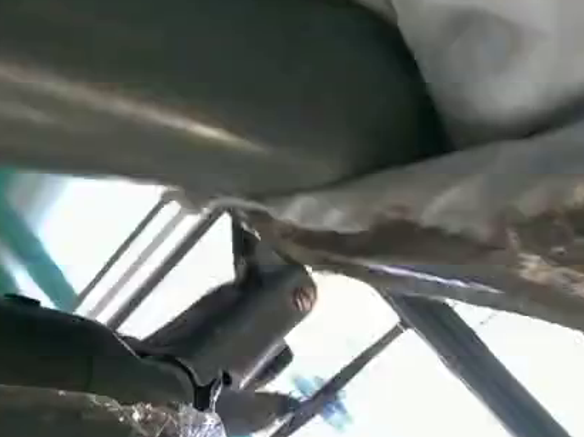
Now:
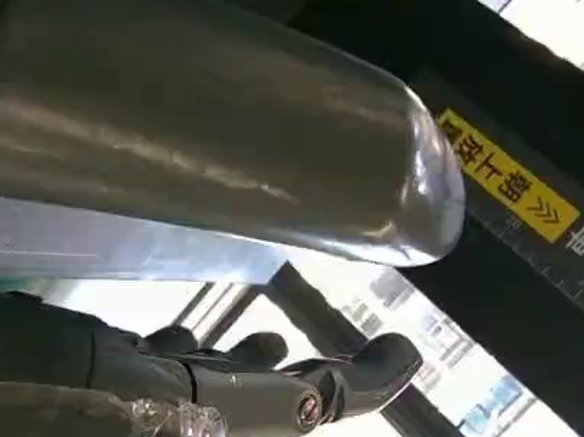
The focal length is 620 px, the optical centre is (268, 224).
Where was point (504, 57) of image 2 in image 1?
out of view
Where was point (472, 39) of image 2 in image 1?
out of view
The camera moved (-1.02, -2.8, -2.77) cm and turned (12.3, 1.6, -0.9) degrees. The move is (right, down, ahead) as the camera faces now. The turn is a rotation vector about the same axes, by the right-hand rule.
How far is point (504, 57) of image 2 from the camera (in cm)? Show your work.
In image 1: out of view, so can't triangulate
Estimated depth ≈ 34.4 cm
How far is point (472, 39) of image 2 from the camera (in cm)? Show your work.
In image 1: out of view, so can't triangulate
Estimated depth ≈ 35.2 cm
